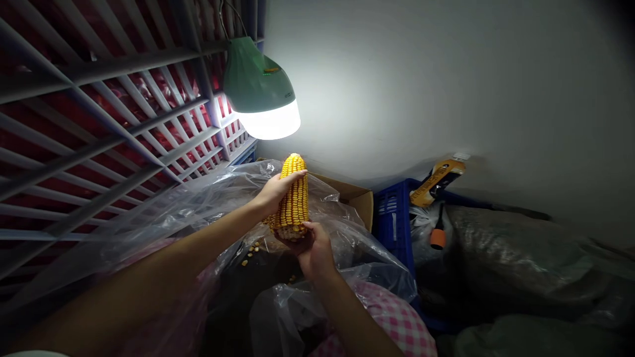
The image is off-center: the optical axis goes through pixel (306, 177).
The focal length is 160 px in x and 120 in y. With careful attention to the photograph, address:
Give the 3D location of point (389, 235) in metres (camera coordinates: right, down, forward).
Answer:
(0.247, 0.228, 0.464)

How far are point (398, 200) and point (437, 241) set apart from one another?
163 mm

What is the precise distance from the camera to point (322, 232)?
231 mm

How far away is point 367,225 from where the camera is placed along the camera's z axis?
1.686 ft

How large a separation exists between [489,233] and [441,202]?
0.491ft

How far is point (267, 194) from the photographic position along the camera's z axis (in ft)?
0.806

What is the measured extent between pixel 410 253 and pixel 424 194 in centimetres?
22.0

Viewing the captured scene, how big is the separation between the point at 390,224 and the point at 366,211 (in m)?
0.093

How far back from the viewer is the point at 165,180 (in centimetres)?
23.6

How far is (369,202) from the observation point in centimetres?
56.8

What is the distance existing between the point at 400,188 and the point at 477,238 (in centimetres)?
24.5

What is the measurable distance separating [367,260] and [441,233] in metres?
0.225

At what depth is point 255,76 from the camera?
0.181m

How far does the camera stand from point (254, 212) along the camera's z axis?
0.229 m

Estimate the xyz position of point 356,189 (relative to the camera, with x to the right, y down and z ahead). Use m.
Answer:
(0.193, 0.060, 0.605)

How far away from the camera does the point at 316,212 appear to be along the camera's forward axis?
1.777ft

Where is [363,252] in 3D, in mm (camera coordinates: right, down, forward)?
(162, 283, 445)

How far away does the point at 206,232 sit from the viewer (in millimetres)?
195
